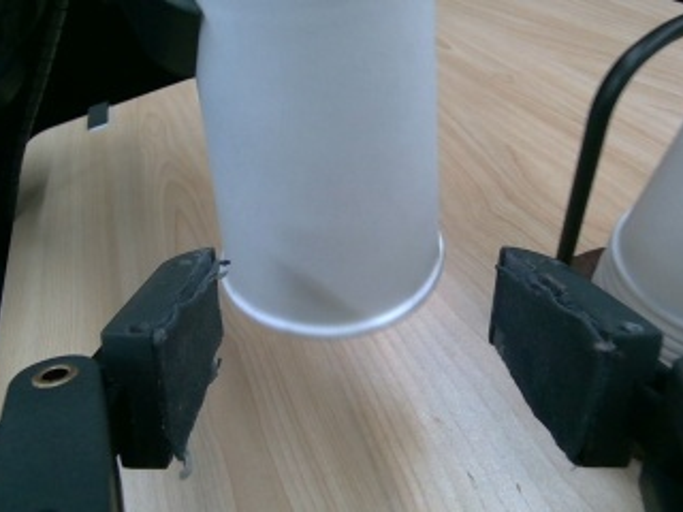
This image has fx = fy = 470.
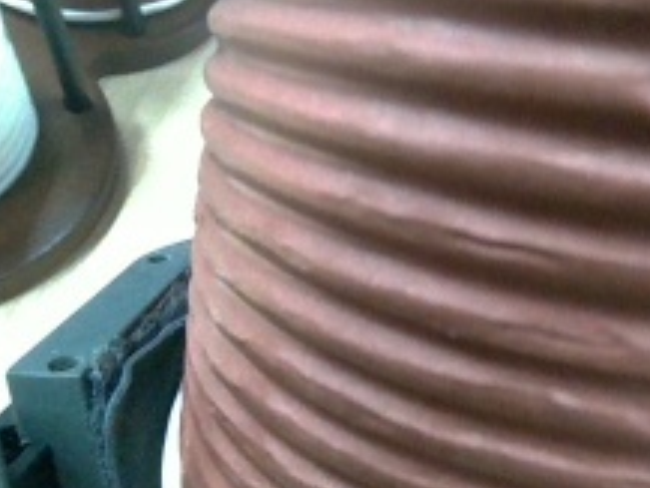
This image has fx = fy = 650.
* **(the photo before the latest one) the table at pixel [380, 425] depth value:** 0.20 m
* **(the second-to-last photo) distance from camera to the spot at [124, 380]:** 0.07 m
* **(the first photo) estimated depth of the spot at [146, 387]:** 0.07 m
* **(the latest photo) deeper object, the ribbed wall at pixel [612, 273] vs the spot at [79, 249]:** the spot at [79, 249]
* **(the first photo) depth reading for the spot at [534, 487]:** 0.18 m
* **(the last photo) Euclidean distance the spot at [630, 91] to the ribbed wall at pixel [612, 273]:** 0.01 m
